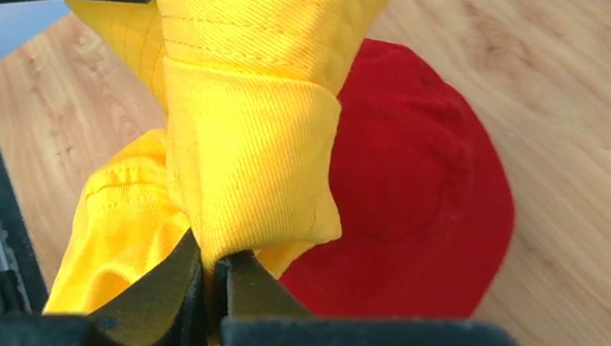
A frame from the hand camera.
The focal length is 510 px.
what is distance of the spot at column 24, row 248 to the camera
Round it. Tell me briefly.
Approximately 0.58 m.
I need the actual distance from the spot at column 479, row 59 to the spot at column 317, row 31, not the on-screen one. Round it. Tell me briefly.
Roughly 0.49 m.
Please report the distance between the lens and the spot at column 88, row 113. Round it. Tell me briefly.
That's 0.63 m.
Depth to the spot at column 12, row 161, please. Round it. Tell me briefly.
I'd estimate 0.62 m.
Could you estimate how far the spot at column 542, row 128 is from the camera? Round it. Tell me briefly.
0.52 m.
Tell me the distance from the viewpoint to the spot at column 479, row 59. Round it. Tell me briefly.
Close to 0.56 m.
